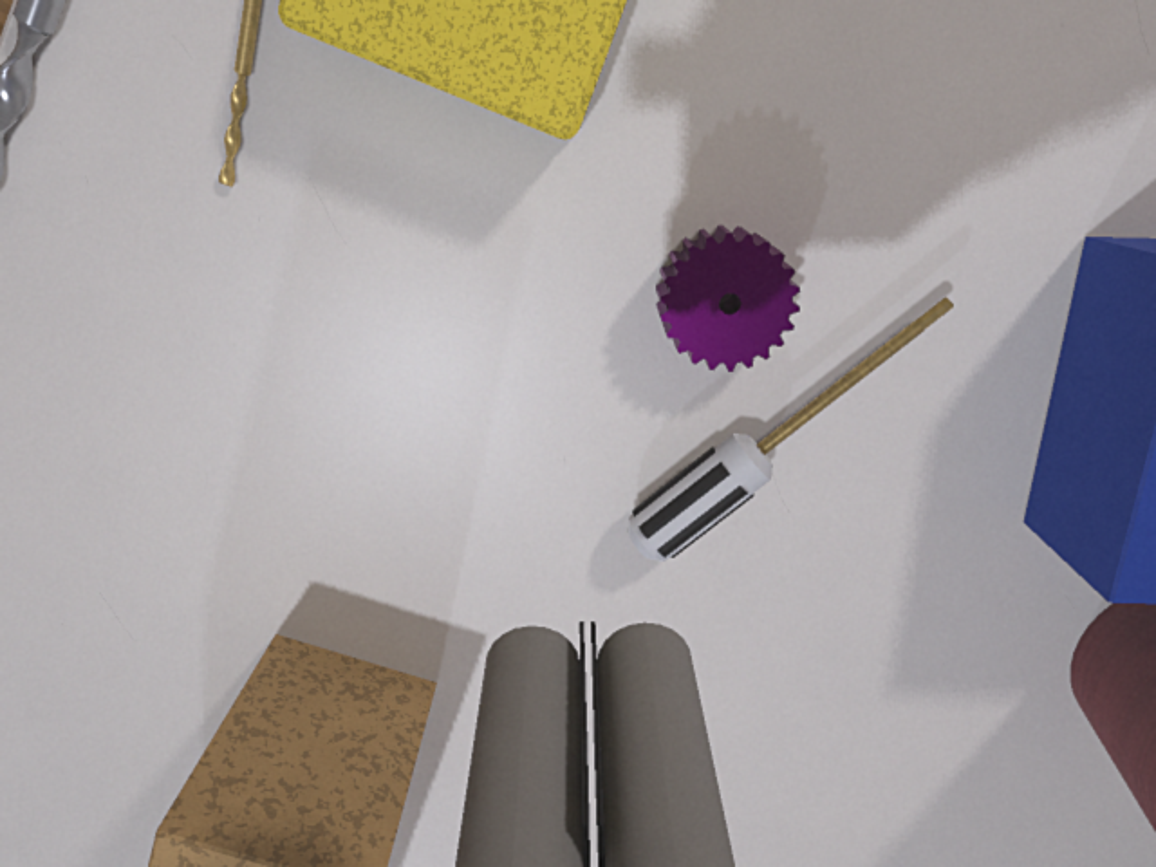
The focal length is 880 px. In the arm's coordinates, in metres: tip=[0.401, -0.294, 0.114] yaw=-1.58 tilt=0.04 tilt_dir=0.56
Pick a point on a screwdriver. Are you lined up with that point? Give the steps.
Screwdriver: pixel (739, 465)
Going straight down, the gripper lands at: (589, 391)
Offset right in the image ≈ 0.042 m
Offset up in the image ≈ -0.018 m
Image right, in the arm's axes = (cos(yaw), sin(yaw)) = (cos(-1.58), sin(-1.58)) = (-0.009, -1.000)
Image up, in the arm's axes = (-sin(yaw), cos(yaw)) = (1.000, -0.009)
Move = offset right · image right + offset up · image up = 0.042 · (-0.009, -1.000) + (-0.018) · (1.000, -0.009) = (-0.018, -0.042) m
New position = tip + move = (0.401, -0.294) + (-0.018, -0.042) = (0.383, -0.336) m
Length of the move = √((-0.018)² + (-0.042)²) = 0.046 m
Lined up (within 0.02 m)? 0.046 ≥ 0.02, so no
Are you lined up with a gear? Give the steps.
Gear: pixel (739, 313)
Going straight down, the gripper lands at: (589, 391)
Offset right in the image ≈ 0.041 m
Offset up in the image ≈ 0.026 m
Image right, in the arm's axes = (cos(yaw), sin(yaw)) = (cos(-1.58), sin(-1.58)) = (-0.009, -1.000)
Image up, in the arm's axes = (-sin(yaw), cos(yaw)) = (1.000, -0.009)
Move = offset right · image right + offset up · image up = 0.041 · (-0.009, -1.000) + 0.026 · (1.000, -0.009) = (0.026, -0.041) m
New position = tip + move = (0.401, -0.294) + (0.026, -0.041) = (0.427, -0.335) m
Length of the move = √(0.026² + (-0.041)²) = 0.049 m
Lined up (within 0.02 m)? 0.049 ≥ 0.02, so no
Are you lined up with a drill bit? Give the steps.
Drill bit: pixel (239, 87)
Going straight down, the gripper lands at: (589, 391)
Offset right in the image ≈ -0.089 m
Offset up in the image ≈ 0.086 m
Image right, in the arm's axes = (cos(yaw), sin(yaw)) = (cos(-1.58), sin(-1.58)) = (-0.009, -1.000)
Image up, in the arm's axes = (-sin(yaw), cos(yaw)) = (1.000, -0.009)
Move = offset right · image right + offset up · image up = -0.089 · (-0.009, -1.000) + 0.086 · (1.000, -0.009) = (0.087, 0.088) m
New position = tip + move = (0.401, -0.294) + (0.087, 0.088) = (0.488, -0.206) m
Length of the move = √(0.087² + 0.088²) = 0.124 m
Lined up (within 0.02 m)? 0.124 ≥ 0.02, so no
